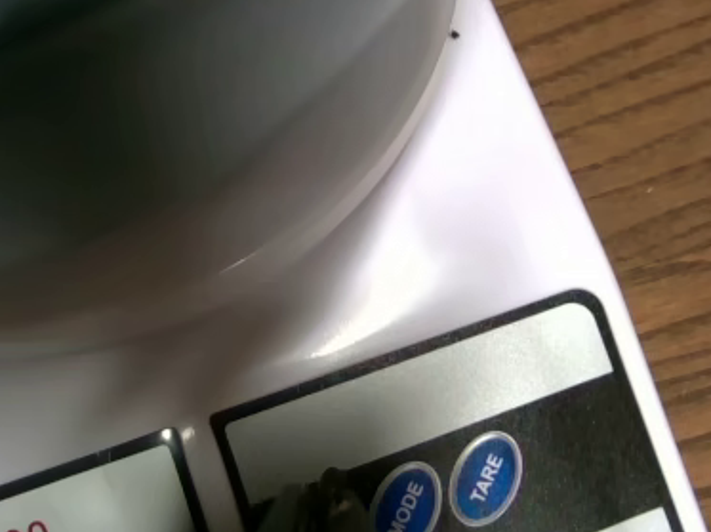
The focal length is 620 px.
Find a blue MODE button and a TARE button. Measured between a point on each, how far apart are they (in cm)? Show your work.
Blue MODE button: pixel (403, 511), depth ≈ 9.9 cm
TARE button: pixel (485, 475), depth ≈ 10.0 cm
Difference in the image plane ≈ 1.5 cm
Depth difference = 10.0 - 9.9 = 0.1 cm
Distance = √(difference in the image plane² + depth difference²) = √(1.5² + 0.1²) = 1.5 cm
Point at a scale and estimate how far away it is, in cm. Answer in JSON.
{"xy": [553, 279], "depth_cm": 10.6}
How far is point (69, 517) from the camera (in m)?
0.093
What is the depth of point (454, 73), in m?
0.112
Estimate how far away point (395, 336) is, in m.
0.102
